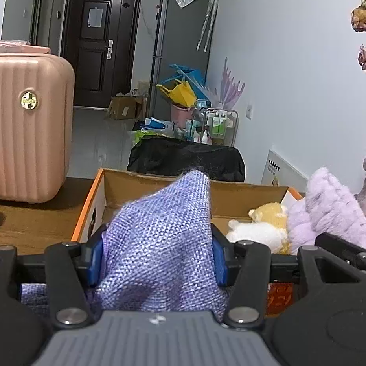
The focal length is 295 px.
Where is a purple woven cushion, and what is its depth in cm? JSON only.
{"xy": [160, 241], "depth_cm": 11.6}
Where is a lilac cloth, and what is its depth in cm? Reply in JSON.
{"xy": [334, 209], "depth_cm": 18.1}
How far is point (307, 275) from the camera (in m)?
0.07
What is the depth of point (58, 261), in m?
0.09
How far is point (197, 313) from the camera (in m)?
0.06
